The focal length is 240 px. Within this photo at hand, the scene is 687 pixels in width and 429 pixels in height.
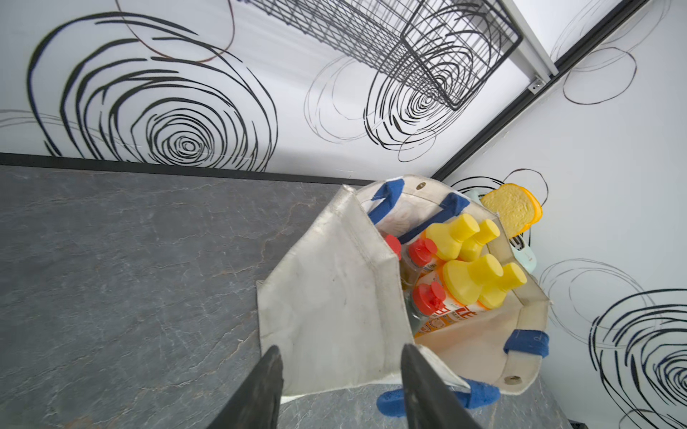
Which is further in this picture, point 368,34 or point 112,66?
point 368,34

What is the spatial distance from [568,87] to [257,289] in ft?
2.81

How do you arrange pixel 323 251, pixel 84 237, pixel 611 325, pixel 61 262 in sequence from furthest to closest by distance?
pixel 611 325
pixel 84 237
pixel 61 262
pixel 323 251

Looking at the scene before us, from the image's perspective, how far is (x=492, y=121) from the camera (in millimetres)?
720

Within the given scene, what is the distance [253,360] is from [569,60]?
0.91m

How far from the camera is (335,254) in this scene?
0.23 m

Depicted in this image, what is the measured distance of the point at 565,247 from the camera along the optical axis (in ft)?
2.04

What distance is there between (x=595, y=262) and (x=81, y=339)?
0.95 meters

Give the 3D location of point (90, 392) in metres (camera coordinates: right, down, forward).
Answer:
(-0.242, 0.159, 0.231)

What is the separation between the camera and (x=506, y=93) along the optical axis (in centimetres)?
64.2

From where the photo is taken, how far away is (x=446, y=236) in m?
0.32

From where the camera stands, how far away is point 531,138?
2.197 ft

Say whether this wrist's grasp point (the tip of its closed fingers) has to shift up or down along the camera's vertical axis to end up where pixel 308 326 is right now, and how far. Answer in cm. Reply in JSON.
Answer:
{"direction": "down", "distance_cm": 6.2}

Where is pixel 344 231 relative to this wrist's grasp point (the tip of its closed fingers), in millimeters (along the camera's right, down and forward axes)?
(3, -38, 124)

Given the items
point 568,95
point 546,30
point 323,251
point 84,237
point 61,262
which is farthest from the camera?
point 568,95

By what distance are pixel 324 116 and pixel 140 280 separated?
38.8 centimetres

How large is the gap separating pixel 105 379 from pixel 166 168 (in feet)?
0.94

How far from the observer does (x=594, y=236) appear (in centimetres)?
58.1

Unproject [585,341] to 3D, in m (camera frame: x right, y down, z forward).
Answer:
(0.612, 0.290, 0.597)

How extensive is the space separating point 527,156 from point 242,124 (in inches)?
29.45

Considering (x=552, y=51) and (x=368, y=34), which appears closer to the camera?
(x=368, y=34)

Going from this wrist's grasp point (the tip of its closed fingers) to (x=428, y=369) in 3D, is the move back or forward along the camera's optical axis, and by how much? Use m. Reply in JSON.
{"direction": "back", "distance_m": 0.018}

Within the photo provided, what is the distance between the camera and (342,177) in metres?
0.66

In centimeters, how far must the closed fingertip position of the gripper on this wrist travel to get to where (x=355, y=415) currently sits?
32.9

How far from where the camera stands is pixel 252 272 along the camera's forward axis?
1.231ft

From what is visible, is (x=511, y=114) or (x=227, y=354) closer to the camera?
(x=227, y=354)

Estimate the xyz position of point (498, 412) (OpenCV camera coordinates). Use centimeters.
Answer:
(31.9, 37.0, 48.3)
